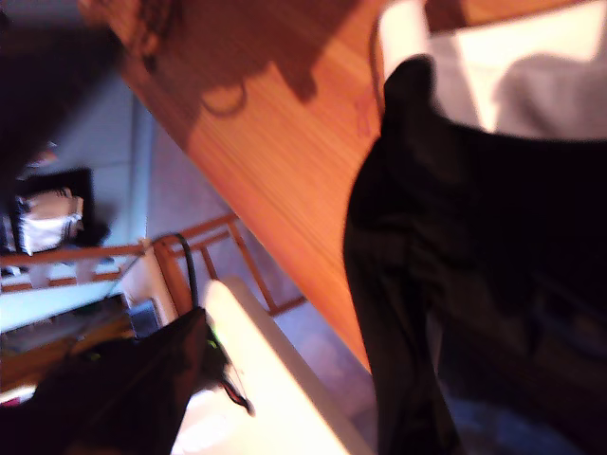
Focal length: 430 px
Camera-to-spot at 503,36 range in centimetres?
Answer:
19.3 centimeters
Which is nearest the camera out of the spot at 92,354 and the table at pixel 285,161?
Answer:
the table at pixel 285,161
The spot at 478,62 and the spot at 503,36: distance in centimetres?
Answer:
1.4 centimeters
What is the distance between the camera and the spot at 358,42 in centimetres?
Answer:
25.2 centimeters
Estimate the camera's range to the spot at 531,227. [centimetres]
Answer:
19.9 centimeters
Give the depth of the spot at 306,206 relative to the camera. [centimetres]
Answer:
32.1 centimeters
